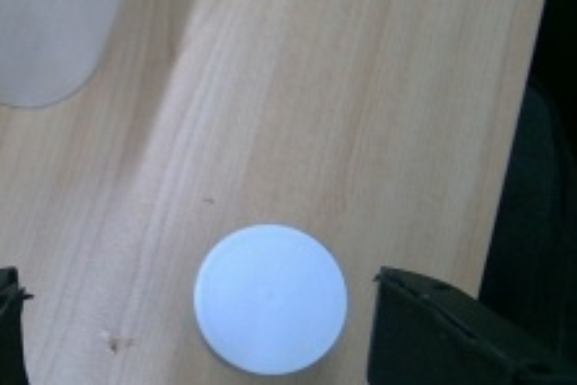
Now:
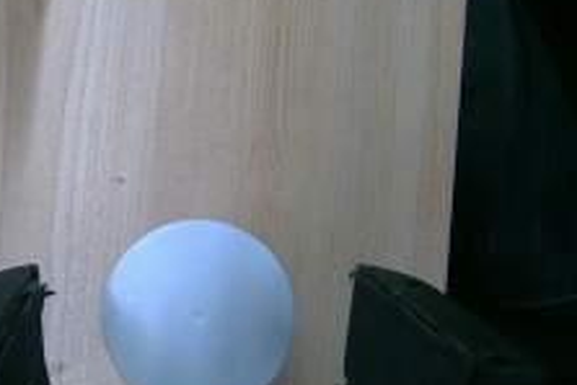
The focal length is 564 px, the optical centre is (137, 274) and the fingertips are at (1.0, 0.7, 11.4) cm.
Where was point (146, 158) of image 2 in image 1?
[234, 188]
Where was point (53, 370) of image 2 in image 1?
[121, 346]
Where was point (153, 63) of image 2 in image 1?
[255, 115]
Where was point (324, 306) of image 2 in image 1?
[363, 314]
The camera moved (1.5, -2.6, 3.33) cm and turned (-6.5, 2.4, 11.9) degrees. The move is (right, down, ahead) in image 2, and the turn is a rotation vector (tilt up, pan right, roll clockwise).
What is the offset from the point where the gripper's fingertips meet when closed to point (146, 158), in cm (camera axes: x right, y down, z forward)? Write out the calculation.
Match in image 1: (234, 188)
Lens distortion: small
With the camera's turn undone = (234, 188) rotated by (6.5, -2.4, -11.9) degrees = (185, 106)
Parallax in y = 106 - 158 = -52 px
Pixels from centre = 106 - 274 = -168 px
Depth = (focal length * move down - pixels from centre * move ahead) / parallax = (564 * (-2.6) - (-168) * 3.33) / (-52) = (-1466.4 - (-559.44)) / (-52) = -906.96 / (-52) = 17.4 cm
Right of the camera = (x - centre x) * depth / focal length = (146 - 137) * 17.4 / 564 = 0.3 cm
Down from the camera = (y - centre y) * depth / focal length = (158 - 274) * 17.4 / 564 = -3.6 cm
Offset = (right, down, depth) - fingertips = (0.3, -3.6, 17.4) - (1.0, 0.7, 11.4) = (-0.7, -4.3, 6.0) cm
Between the fingers? no
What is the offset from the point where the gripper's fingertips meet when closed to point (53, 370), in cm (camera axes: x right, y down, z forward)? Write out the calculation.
Match in image 1: (121, 346)
Lens distortion: small
With the camera's turn undone = (121, 346) rotated by (6.5, -2.4, -11.9) degrees = (106, 286)
Parallax in y = 286 - 370 = -84 px
Pixels from centre = 286 - 274 = 12 px
Depth = (focal length * move down - pixels from centre * move ahead) / parallax = (564 * (-2.6) - 12 * 3.33) / (-84) = (-1466.4 - 39.96) / (-84) = -1506.36 / (-84) = 17.9 cm
Right of the camera = (x - centre x) * depth / focal length = (53 - 137) * 17.9 / 564 = -2.7 cm
Down from the camera = (y - centre y) * depth / focal length = (370 - 274) * 17.9 / 564 = 3.0 cm
Offset = (right, down, depth) - fingertips = (-2.7, 3.0, 17.9) - (1.0, 0.7, 11.4) = (-3.7, 2.3, 6.5) cm
Between the fingers? no
